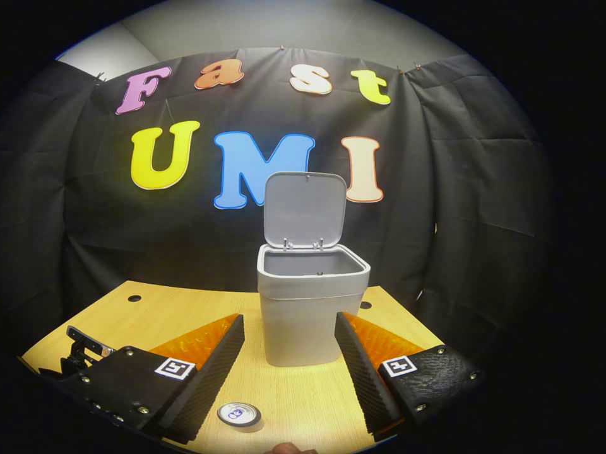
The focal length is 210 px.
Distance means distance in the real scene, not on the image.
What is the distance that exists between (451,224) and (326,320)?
28.68 inches

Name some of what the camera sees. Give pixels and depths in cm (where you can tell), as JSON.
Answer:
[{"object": "can", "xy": [238, 414]}, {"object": "bin", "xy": [305, 309], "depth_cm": 30.5}, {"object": "counter", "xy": [302, 391]}]

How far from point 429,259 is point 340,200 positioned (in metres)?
0.64

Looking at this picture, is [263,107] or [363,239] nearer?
[263,107]

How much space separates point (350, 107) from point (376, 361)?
34.54 inches

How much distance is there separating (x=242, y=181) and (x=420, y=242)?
0.79 metres

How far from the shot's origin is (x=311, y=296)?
29.7 cm

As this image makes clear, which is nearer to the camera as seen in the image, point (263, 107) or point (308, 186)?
point (308, 186)

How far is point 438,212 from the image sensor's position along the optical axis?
0.75m

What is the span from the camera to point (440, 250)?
738 millimetres

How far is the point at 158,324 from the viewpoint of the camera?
0.40 meters

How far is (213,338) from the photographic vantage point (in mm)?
96

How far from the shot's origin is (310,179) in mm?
439

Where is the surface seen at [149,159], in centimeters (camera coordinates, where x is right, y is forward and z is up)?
(-55.9, 53.7, 28.9)

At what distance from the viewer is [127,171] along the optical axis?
519 mm

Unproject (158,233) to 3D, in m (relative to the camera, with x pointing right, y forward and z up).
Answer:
(-0.527, 0.594, -0.024)

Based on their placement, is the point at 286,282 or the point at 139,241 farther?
the point at 139,241

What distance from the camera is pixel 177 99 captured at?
518mm
